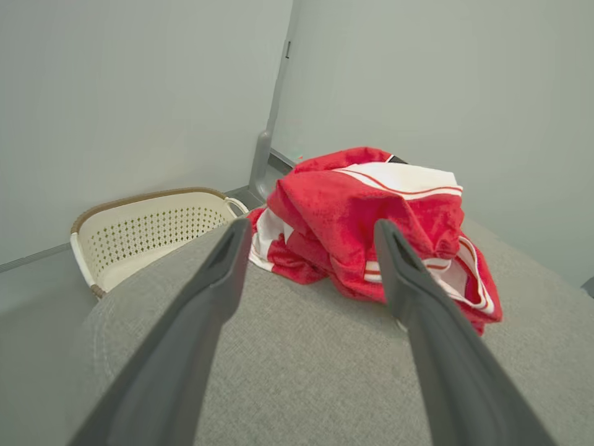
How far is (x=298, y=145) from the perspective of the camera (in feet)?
3.275

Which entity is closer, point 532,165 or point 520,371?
point 520,371

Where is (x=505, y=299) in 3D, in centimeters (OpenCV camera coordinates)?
(22.6, 8.3, 32.1)

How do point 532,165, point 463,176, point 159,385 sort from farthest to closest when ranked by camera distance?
point 463,176 > point 532,165 > point 159,385

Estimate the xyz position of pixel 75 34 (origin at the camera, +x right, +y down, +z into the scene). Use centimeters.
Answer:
(-28.1, -23.8, 36.6)

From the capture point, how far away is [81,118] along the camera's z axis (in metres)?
0.435

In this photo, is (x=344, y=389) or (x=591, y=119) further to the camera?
(x=591, y=119)

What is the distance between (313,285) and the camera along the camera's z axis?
0.279m

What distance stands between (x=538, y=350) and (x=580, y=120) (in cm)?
52.0

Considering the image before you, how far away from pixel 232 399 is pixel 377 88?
30.44 inches

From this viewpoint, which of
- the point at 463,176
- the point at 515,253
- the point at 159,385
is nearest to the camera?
the point at 159,385

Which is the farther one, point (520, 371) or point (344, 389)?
point (520, 371)

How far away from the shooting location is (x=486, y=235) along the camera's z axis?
422 mm

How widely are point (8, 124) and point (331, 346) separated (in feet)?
1.559

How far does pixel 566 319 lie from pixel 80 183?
703 mm

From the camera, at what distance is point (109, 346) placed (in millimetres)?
215

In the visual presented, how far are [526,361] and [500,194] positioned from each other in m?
0.528

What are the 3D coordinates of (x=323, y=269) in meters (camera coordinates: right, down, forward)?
(0.024, 0.041, 0.274)

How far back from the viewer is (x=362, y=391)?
22.0 centimetres

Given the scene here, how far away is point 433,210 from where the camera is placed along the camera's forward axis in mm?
238

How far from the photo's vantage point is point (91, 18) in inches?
14.45

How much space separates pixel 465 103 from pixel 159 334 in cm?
77.4

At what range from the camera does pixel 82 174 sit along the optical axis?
0.489 meters
